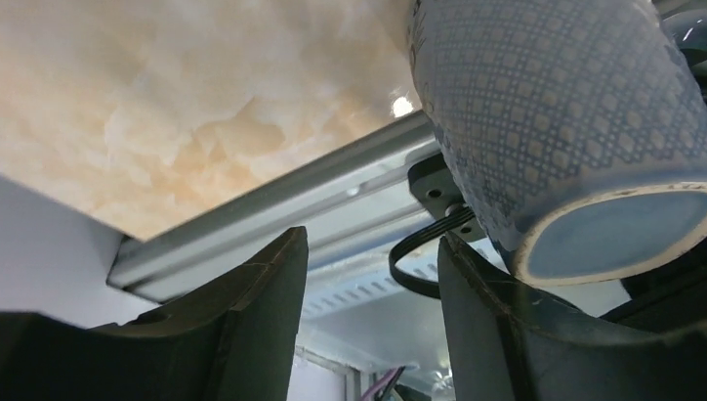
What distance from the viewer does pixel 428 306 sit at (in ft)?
1.09

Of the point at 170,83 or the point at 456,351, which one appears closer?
the point at 456,351

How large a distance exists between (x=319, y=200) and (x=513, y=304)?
14.6 cm

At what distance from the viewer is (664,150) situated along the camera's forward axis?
0.254ft

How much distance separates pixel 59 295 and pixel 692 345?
1.003ft

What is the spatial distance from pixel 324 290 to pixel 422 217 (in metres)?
0.10

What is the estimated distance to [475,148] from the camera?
0.10 metres

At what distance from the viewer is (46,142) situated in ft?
0.59

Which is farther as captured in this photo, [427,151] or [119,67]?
[427,151]

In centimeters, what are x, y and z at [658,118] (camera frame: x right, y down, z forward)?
(6.1, -1.6, 8.1)

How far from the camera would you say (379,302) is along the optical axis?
322 mm

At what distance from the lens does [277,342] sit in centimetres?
10.5

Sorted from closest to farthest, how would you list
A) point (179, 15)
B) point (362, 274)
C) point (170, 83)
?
point (179, 15) → point (170, 83) → point (362, 274)

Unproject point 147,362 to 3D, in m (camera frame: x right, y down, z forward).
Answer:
(-0.023, 0.018, 0.048)

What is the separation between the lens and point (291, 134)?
0.18 m

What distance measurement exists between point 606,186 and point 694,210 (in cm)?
2.4

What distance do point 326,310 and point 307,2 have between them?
9.65 inches

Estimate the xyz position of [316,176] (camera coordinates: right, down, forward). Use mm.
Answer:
(-17, -12, 205)

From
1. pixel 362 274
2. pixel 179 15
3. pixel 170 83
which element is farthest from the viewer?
pixel 362 274

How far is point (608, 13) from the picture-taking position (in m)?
0.09

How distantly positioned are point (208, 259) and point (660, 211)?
237mm

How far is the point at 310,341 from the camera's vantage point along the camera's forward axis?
388mm

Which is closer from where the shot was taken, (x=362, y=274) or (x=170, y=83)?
(x=170, y=83)
